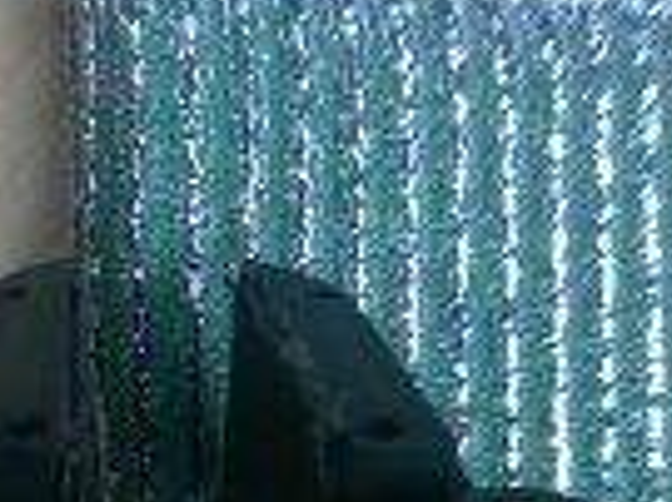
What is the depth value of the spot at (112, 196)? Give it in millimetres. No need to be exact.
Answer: 108mm
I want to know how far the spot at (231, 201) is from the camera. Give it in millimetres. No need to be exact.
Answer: 115mm
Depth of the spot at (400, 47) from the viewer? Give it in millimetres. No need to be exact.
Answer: 129mm
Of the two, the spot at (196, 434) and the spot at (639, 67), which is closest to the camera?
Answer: the spot at (196, 434)
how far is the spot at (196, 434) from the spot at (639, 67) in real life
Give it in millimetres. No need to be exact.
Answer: 75mm
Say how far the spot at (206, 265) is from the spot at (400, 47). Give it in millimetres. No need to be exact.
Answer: 36mm
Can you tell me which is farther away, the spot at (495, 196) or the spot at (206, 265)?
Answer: the spot at (495, 196)
